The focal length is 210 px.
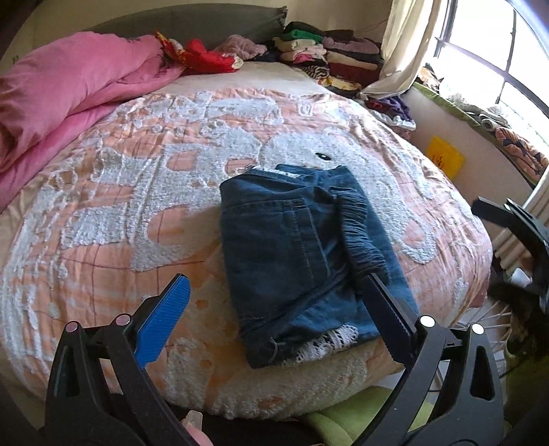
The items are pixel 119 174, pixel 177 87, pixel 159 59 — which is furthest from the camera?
pixel 159 59

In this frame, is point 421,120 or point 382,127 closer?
point 382,127

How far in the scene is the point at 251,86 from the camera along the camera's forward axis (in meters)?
0.687

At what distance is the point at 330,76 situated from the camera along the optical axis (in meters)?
1.396

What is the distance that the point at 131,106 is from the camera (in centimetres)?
44.3

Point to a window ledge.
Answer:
(456,110)

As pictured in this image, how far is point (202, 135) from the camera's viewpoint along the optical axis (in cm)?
34.6

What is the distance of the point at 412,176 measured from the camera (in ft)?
1.235

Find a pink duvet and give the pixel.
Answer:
[69,89]

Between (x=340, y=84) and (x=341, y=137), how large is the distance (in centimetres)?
141.8

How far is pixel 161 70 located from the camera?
696 millimetres

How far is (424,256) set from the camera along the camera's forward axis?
0.243 metres

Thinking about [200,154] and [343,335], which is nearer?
[343,335]

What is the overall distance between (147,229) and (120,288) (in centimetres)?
7.4

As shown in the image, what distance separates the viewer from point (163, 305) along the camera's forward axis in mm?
77

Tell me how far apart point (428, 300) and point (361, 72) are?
6.232 feet

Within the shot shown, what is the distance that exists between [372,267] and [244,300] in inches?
4.11

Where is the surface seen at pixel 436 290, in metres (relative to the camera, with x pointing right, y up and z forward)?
(0.225, -0.099, 0.217)

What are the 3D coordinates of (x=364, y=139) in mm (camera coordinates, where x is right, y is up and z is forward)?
(225, 197, 463)
